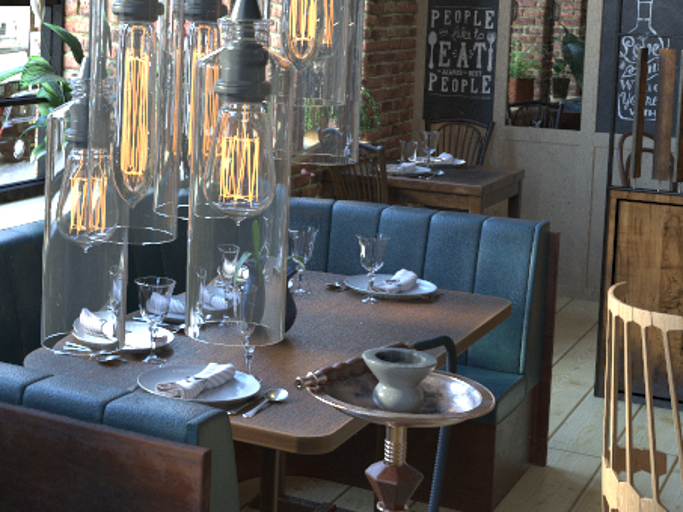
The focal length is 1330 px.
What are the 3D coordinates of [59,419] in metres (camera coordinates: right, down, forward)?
(-0.49, 0.29, 2.32)

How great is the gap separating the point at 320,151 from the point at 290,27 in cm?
16

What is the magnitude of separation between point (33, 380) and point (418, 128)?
5.29m

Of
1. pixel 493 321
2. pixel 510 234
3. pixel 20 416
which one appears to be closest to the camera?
pixel 20 416

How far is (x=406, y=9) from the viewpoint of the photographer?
23.7ft

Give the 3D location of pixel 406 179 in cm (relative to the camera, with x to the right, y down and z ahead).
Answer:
(29, -35, 621)

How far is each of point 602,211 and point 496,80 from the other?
0.86 metres

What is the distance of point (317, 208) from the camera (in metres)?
4.71

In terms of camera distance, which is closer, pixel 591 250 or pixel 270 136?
pixel 270 136

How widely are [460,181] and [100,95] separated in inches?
204

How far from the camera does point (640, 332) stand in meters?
5.53

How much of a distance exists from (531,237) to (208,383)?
178cm

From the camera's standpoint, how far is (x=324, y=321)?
146 inches

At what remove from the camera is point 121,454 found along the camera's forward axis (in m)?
2.28

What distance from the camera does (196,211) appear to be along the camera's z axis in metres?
1.03

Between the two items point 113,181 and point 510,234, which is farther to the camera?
point 510,234

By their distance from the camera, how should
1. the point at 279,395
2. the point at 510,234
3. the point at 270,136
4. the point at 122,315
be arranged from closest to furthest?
the point at 270,136, the point at 122,315, the point at 279,395, the point at 510,234

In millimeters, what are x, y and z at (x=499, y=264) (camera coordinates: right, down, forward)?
(497, 19, 4508)

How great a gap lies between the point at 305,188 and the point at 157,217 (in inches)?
200

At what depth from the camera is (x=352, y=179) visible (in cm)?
602

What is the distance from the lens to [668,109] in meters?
5.36

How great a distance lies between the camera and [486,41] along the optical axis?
7.34 meters

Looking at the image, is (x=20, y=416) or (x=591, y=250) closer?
(x=20, y=416)
